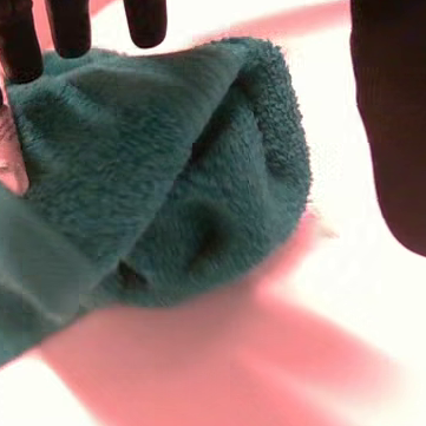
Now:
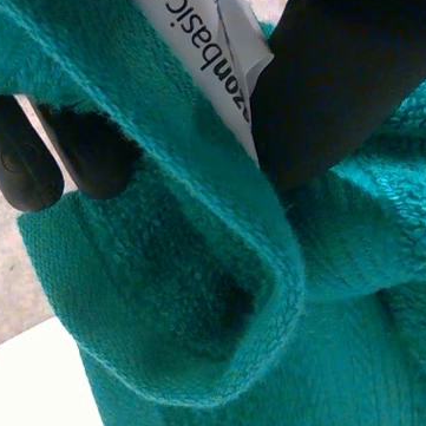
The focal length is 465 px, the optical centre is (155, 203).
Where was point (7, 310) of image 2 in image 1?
out of view
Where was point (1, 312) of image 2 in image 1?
out of view
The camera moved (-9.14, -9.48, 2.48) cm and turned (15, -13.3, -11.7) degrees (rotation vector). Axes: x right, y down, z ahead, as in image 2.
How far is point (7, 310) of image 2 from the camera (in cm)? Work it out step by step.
In image 1: out of view, so can't triangulate
Depth: about 70.9 cm
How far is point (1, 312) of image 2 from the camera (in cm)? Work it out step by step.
In image 1: out of view, so can't triangulate
Depth: about 70.6 cm
